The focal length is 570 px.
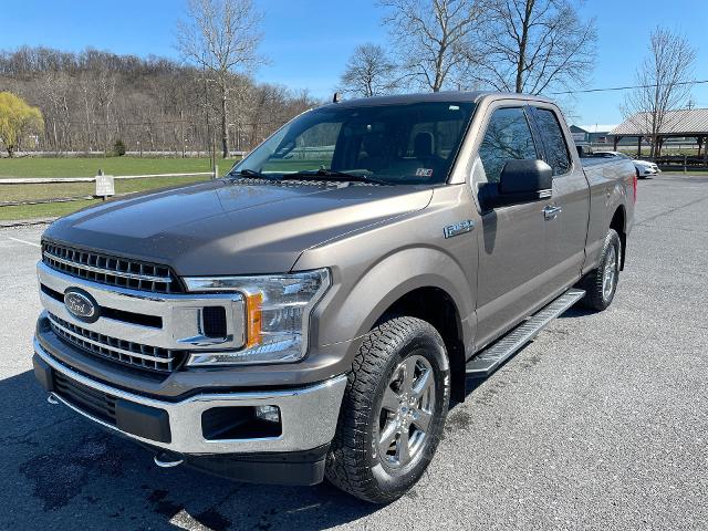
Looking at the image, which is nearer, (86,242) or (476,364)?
(86,242)

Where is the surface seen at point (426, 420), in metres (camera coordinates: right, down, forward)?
(0.36, 0.77, 2.81)

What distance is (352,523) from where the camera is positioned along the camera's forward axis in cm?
252

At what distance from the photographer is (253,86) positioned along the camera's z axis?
52.4 m

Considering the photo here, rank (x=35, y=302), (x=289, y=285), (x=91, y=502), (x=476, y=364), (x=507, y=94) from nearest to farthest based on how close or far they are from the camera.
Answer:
(x=289, y=285)
(x=91, y=502)
(x=476, y=364)
(x=507, y=94)
(x=35, y=302)

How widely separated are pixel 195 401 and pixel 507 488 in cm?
159

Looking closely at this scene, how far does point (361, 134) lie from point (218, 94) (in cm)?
4695

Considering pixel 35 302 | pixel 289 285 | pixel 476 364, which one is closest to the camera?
pixel 289 285

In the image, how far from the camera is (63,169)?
47625 millimetres

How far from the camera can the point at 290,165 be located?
12.1 feet

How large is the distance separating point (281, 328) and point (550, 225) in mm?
2449

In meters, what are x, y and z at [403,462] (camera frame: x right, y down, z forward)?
(0.23, 0.93, 2.67)

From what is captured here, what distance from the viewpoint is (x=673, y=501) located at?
261 centimetres

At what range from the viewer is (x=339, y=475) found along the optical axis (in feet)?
7.80

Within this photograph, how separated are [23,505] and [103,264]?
4.20 ft

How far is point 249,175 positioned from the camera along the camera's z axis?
371cm

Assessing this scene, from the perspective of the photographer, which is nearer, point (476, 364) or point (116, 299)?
point (116, 299)

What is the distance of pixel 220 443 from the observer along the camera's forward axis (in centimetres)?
212

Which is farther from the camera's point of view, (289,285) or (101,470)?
(101,470)

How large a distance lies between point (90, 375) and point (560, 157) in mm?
3577

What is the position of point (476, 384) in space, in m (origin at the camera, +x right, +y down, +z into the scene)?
(0.85, 0.83, 3.97)

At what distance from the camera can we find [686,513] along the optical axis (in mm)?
2521

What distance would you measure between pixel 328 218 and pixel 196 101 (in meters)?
59.0
